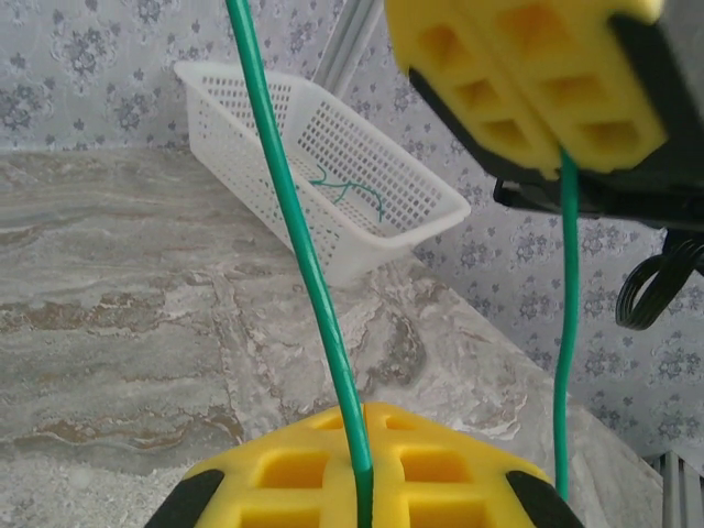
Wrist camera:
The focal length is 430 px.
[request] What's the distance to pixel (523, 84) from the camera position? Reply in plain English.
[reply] Looking through the camera, pixel (523, 84) is about 71 mm away.
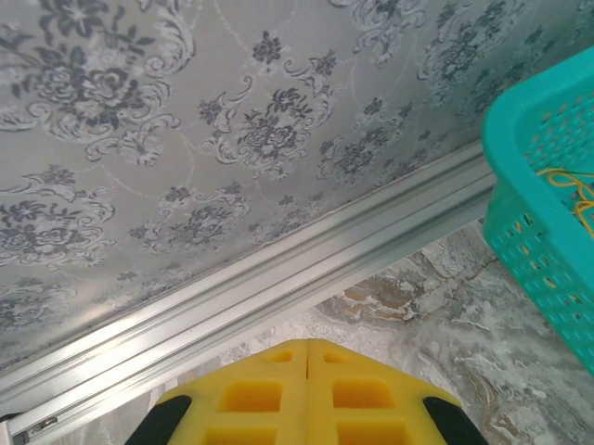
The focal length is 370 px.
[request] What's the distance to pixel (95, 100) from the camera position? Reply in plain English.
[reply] Looking through the camera, pixel (95, 100) is about 117 mm away.
